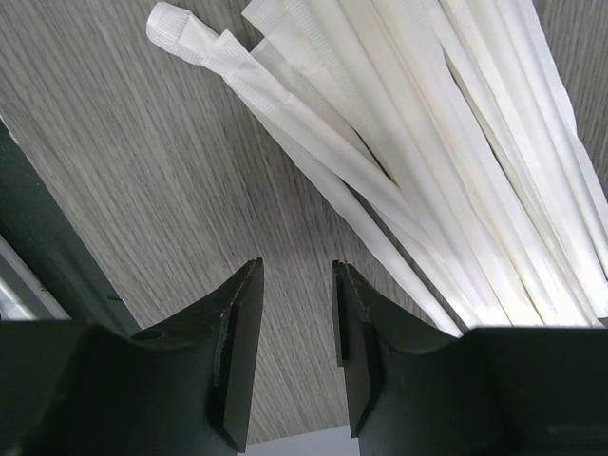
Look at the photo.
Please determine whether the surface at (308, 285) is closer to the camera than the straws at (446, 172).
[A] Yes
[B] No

B

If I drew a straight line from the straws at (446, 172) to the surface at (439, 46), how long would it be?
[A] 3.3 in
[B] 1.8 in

B

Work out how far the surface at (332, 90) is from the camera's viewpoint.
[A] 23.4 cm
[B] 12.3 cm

B

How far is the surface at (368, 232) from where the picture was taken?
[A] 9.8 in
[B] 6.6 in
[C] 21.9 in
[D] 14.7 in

B

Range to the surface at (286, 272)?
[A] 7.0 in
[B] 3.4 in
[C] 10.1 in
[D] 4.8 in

A

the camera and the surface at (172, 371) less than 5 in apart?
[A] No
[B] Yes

B

